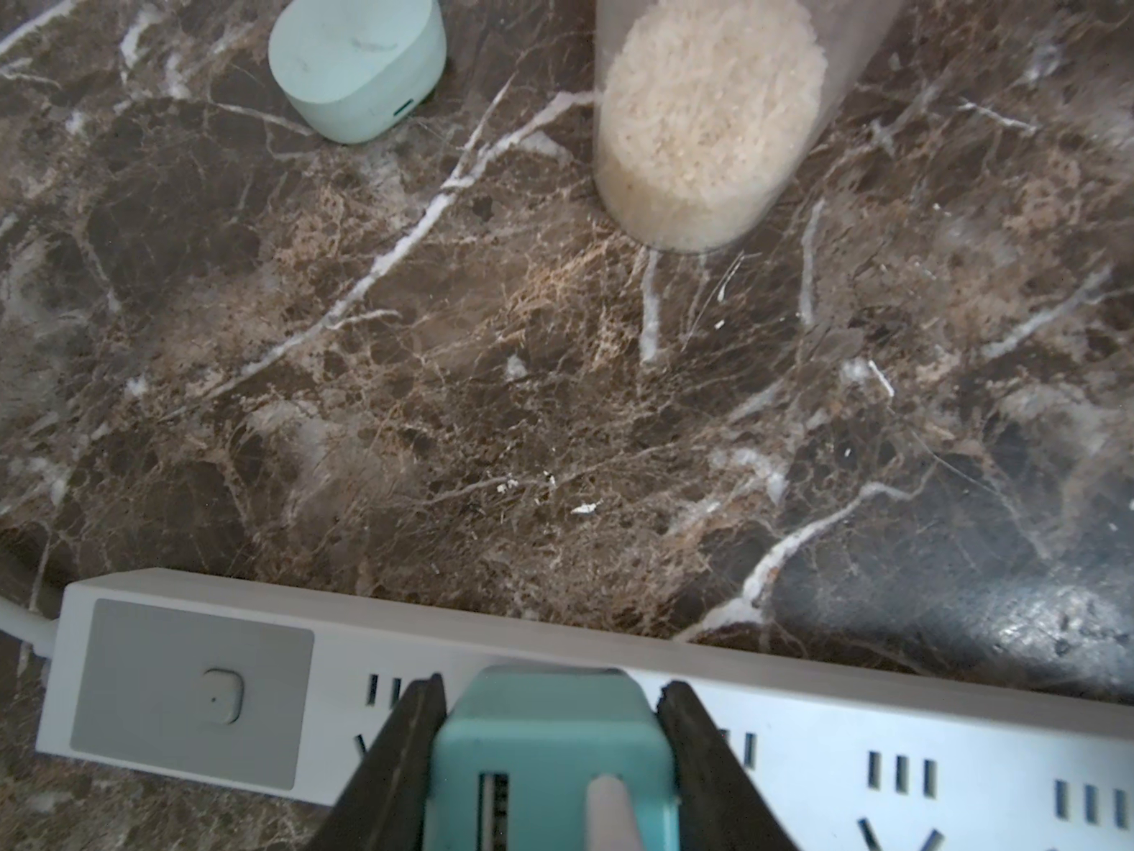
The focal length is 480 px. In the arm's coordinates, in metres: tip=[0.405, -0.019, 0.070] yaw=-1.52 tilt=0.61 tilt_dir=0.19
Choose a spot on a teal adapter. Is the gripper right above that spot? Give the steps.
Teal adapter: at (548, 746)
Spot straight below the gripper: (548, 704)
Gap right in the picture ≈ 0.001 m
Gap up in the picture ≈ 0.002 m
Picture right, in the arm's axes = (cos(yaw), sin(yaw)) = (cos(-1.52), sin(-1.52)) = (0.051, -0.999)
Picture up, in the arm's axes = (-sin(yaw), cos(yaw)) = (0.999, 0.051)
Move = gap right × picture right + gap up × picture up = 0.001 × (0.051, -0.999) + 0.002 × (0.999, 0.051) = (0.002, -0.001) m
New position = tip + move = (0.405, -0.019) + (0.002, -0.001) = (0.407, -0.020) m
Length of the move = √(0.002² + (-0.001)²) = 0.002 m
Lined up (within 0.02 m)? 0.002 < 0.02, so yes
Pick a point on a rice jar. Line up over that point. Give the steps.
Rice jar: at (706, 127)
Spot straight below the gripper: (548, 704)
Gap right in the picture ≈ 0.038 m
Gap up in the picture ≈ 0.122 m
Picture right, in the arm's axes = (cos(yaw), sin(yaw)) = (cos(-1.52), sin(-1.52)) = (0.051, -0.999)
Picture up, in the arm's axes = (-sin(yaw), cos(yaw)) = (0.999, 0.051)
Move = gap right × picture right + gap up × picture up = 0.038 × (0.051, -0.999) + 0.122 × (0.999, 0.051) = (0.124, -0.032) m
New position = tip + move = (0.405, -0.019) + (0.124, -0.032) = (0.529, -0.051) m
Length of the move = √(0.124² + (-0.032)²) = 0.128 m
Lined up before the move (within 0.02 m)? 0.128 ≥ 0.02, so no
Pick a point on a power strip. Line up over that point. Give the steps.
Power strip: at (911, 724)
Spot straight below the gripper: (548, 704)
Gap right in the picture ≈ 0.085 m
Gap up in the picture ≈ -0.013 m
Picture right, in the arm's axes = (cos(yaw), sin(yaw)) = (cos(-1.52), sin(-1.52)) = (0.051, -0.999)
Picture up, in the arm's axes = (-sin(yaw), cos(yaw)) = (0.999, 0.051)
Move = gap right × picture right + gap up × picture up = 0.085 × (0.051, -0.999) + (-0.013) × (0.999, 0.051) = (-0.009, -0.086) m
New position = tip + move = (0.405, -0.019) + (-0.009, -0.086) = (0.396, -0.105) m
Length of the move = √((-0.009)² + (-0.086)²) = 0.086 m
Lined up before the move (within 0.02 m)? 0.086 ≥ 0.02, so no
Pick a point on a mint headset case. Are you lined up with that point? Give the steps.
Mint headset case: at (357, 66)
Spot straight below the gripper: (548, 704)
Gap right in the picture ≈ -0.064 m
Gap up in the picture ≈ 0.166 m
Picture right, in the arm's axes = (cos(yaw), sin(yaw)) = (cos(-1.52), sin(-1.52)) = (0.051, -0.999)
Picture up, in the arm's axes = (-sin(yaw), cos(yaw)) = (0.999, 0.051)
Move = gap right × picture right + gap up × picture up = -0.064 × (0.051, -0.999) + 0.166 × (0.999, 0.051) = (0.163, 0.072) m
New position = tip + move = (0.405, -0.019) + (0.163, 0.072) = (0.568, 0.053) m
Length of the move = √(0.163² + 0.072²) = 0.178 m
Lined up (within 0.02 m)? 0.178 ≥ 0.02, so no
